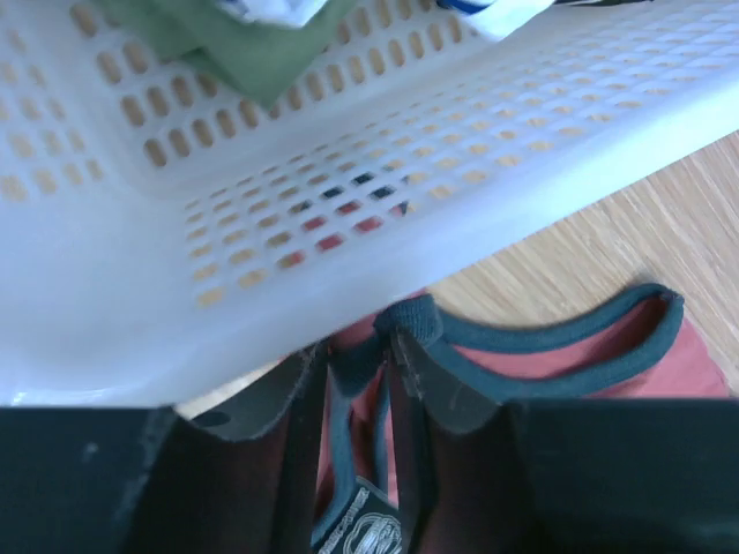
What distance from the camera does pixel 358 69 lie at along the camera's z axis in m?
0.190

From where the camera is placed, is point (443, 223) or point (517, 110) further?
point (517, 110)

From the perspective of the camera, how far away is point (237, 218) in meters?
0.139

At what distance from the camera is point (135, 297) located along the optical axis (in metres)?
0.110

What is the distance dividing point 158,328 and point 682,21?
19.8cm

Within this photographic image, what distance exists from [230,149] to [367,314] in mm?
117

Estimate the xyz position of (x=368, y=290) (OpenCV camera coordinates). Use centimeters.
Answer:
(0.0, 0.2, 9.8)

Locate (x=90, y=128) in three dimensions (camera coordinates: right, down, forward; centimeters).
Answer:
(-10.4, -5.6, 16.6)

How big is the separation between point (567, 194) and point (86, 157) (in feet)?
0.540

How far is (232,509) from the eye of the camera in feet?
0.172

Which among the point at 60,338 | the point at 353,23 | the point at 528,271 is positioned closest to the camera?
the point at 60,338

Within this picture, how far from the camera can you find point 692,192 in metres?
0.266

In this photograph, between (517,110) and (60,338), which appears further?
(517,110)

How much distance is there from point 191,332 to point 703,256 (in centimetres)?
31.2

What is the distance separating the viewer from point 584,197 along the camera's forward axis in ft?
0.359

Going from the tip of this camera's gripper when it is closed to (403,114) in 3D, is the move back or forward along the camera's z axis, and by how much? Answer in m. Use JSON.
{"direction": "forward", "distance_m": 0.022}

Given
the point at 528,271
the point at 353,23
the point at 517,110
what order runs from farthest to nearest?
the point at 528,271 → the point at 353,23 → the point at 517,110

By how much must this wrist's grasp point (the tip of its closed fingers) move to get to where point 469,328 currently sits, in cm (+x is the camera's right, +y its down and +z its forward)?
(5.5, 0.7, 8.9)

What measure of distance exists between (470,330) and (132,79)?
18.8cm

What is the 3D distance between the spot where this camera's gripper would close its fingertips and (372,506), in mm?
98

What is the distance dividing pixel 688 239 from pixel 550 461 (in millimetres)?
304

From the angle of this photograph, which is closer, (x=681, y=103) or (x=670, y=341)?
(x=681, y=103)

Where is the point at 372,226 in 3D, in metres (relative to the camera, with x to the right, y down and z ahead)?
(0.000, -0.013, 0.108)

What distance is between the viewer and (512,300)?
245 millimetres

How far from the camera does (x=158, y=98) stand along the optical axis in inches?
6.73

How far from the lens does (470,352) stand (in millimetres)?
243

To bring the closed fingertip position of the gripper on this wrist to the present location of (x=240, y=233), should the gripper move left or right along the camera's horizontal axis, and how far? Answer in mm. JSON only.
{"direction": "left", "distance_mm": 34}
